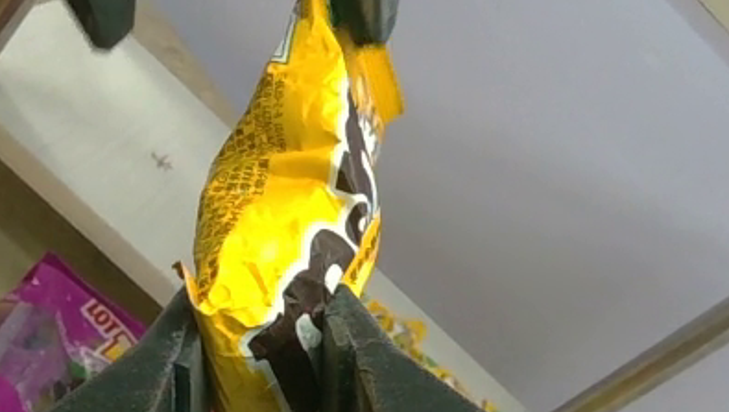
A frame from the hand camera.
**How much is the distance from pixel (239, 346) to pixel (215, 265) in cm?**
1.5

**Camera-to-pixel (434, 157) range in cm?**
73.7

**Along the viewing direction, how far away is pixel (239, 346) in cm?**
11.6

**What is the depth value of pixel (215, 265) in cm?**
12.4

